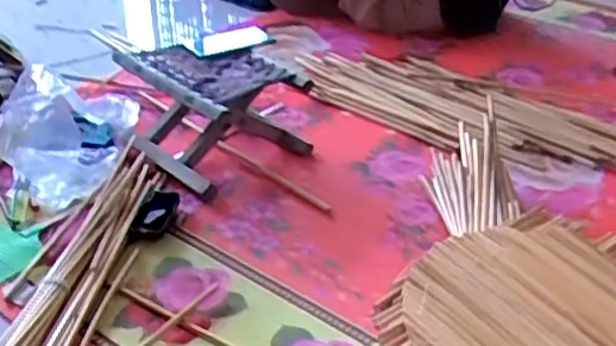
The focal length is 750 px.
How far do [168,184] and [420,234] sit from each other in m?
0.412

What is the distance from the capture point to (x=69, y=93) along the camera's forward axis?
1.121 metres

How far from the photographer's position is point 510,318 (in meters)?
0.848

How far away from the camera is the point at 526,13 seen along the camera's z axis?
1852 mm

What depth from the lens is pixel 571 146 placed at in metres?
1.346

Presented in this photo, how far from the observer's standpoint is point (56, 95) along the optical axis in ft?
3.635

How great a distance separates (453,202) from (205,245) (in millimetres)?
382

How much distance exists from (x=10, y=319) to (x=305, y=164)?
544 mm

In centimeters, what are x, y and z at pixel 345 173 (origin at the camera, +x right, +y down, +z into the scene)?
(6.5, 0.0, 130.0)

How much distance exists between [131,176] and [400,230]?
1.426 feet

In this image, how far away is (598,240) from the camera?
101.8 cm

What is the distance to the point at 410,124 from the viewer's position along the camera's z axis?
1401mm

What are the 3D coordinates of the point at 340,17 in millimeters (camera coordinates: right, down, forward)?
(78, -370, 1783)

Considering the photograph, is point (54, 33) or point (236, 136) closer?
point (236, 136)

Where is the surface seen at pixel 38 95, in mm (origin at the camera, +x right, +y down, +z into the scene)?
(-389, -112, 1098)

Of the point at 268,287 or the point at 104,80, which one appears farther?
the point at 104,80

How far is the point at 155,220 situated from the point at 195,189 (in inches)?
4.30

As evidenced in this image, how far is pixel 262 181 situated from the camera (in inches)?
48.98

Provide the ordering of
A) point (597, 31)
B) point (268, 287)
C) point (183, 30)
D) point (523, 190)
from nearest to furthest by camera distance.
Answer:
point (268, 287) < point (523, 190) < point (597, 31) < point (183, 30)

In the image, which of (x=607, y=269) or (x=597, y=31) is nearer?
(x=607, y=269)

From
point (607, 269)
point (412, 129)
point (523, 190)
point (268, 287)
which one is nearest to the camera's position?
point (607, 269)

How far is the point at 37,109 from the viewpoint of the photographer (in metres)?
1.110

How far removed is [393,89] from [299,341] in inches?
26.74
